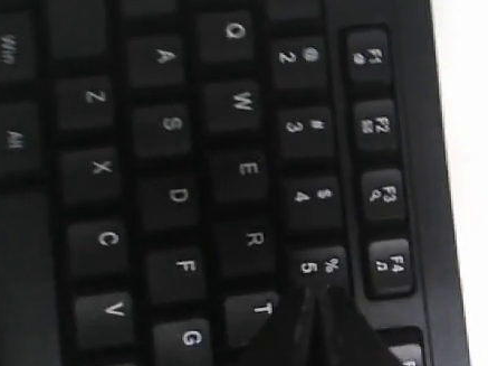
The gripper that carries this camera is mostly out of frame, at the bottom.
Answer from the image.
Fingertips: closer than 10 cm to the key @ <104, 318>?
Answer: yep
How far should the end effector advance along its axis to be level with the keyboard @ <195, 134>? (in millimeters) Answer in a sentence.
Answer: Looking down the gripper's axis, the fingertips are behind the keyboard @ <195, 134> by 44 mm.
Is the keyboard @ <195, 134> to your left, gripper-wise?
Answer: yep
